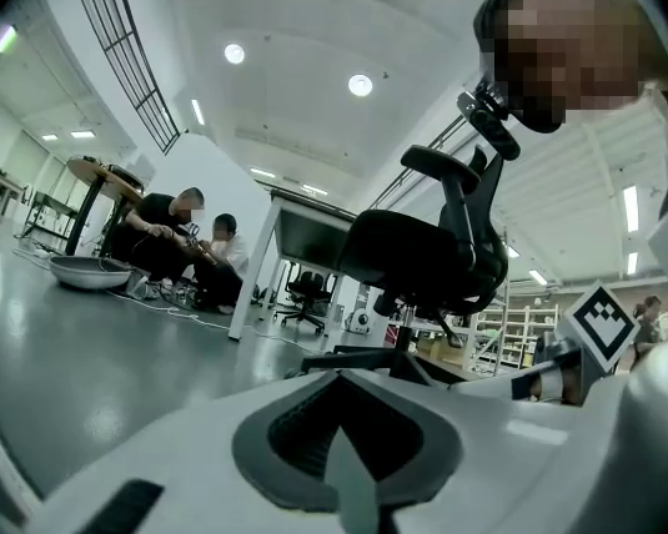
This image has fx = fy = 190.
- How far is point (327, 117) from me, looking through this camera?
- Its depth is about 5.022 m.
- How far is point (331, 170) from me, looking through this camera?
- Its depth is about 7.200 m.
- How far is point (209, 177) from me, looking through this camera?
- Its depth is about 3.654 m.
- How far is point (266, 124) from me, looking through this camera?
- Its depth is about 5.534 m.
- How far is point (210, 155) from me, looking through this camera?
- Its depth is about 3.753 m.
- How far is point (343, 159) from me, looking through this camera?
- Its depth is about 6.513 m.
